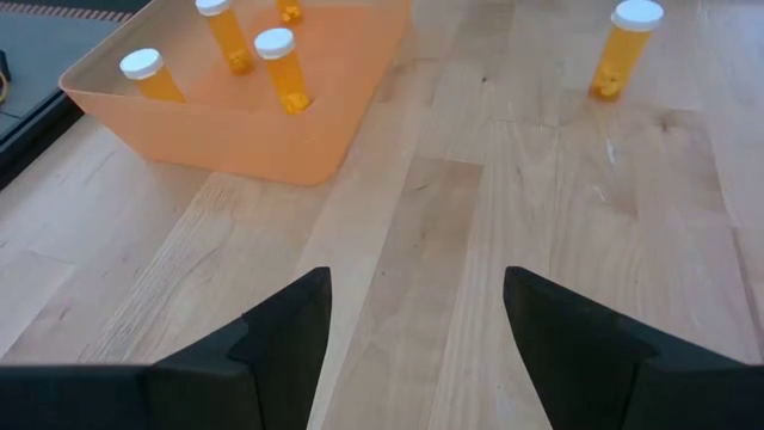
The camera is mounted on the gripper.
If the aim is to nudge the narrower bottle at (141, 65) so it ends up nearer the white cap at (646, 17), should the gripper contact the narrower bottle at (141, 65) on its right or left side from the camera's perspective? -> Left.
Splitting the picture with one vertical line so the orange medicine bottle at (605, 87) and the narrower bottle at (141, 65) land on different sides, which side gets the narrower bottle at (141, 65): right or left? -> Left.
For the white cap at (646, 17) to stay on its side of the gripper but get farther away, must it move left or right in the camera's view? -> Right.
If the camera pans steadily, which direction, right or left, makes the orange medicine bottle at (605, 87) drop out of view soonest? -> Left.
